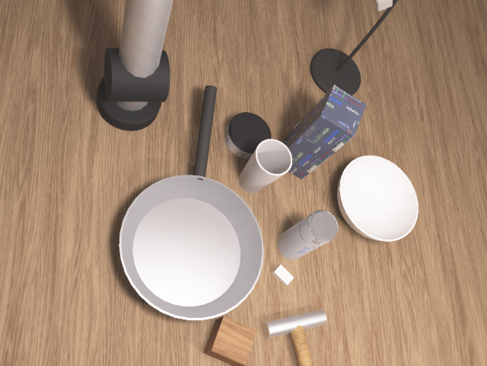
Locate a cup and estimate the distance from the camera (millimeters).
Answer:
(270, 161), 939 millimeters

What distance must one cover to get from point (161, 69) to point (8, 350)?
47.2 centimetres

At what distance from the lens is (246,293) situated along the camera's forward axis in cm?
85.1

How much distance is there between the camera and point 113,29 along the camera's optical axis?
0.993 meters

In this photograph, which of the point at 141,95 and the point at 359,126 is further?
the point at 359,126

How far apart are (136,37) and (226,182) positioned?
31.2 centimetres

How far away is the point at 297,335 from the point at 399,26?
79.9 centimetres

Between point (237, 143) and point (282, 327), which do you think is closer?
point (282, 327)

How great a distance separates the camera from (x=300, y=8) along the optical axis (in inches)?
46.46

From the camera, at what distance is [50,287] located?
79.4 centimetres

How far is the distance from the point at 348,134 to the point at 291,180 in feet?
0.631

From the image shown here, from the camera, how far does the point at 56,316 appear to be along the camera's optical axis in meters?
0.782

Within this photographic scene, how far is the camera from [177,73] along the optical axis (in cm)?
100.7

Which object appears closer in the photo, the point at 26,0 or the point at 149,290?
the point at 149,290

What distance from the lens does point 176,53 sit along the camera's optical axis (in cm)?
102.2

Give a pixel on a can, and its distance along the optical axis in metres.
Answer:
[246,134], 0.969 metres

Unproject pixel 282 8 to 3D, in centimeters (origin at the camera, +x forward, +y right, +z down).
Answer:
(116.2, 8.7, -38.6)

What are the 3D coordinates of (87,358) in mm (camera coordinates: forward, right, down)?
(776, -230, 259)

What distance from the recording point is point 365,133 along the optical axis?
43.89 inches
